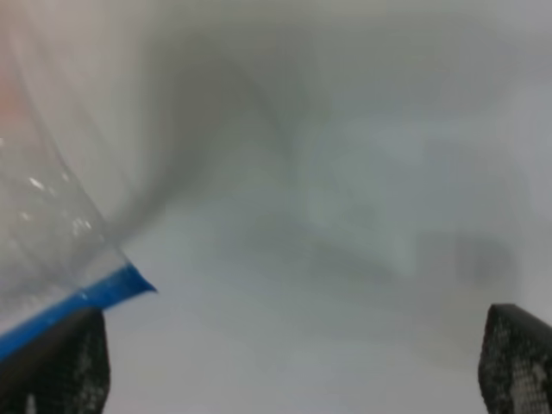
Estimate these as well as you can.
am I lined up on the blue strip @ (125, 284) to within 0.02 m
No.
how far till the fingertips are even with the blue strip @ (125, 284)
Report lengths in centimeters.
About 5.1 cm.
